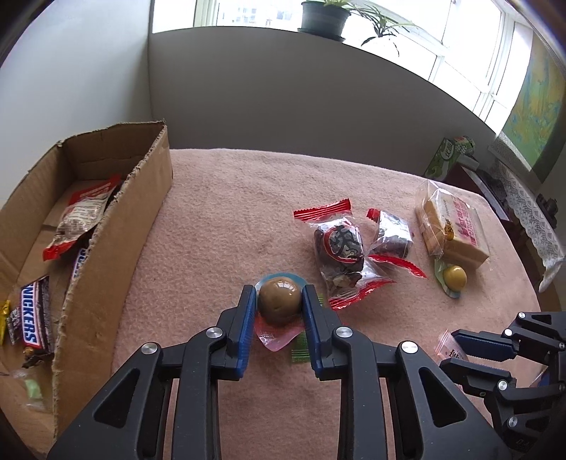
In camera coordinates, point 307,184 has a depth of 223 millimeters.
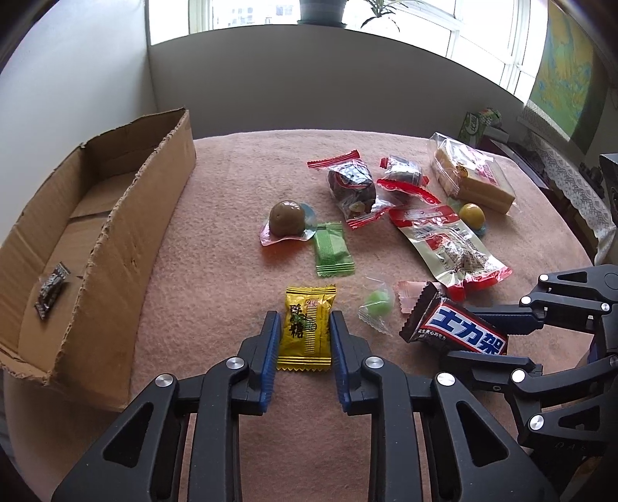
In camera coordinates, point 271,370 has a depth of 83 millimeters.
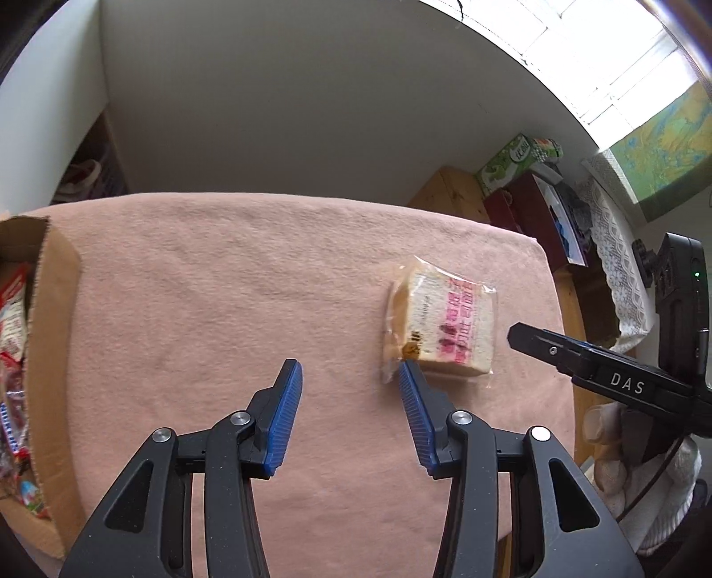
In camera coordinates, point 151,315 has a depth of 162 millimeters.
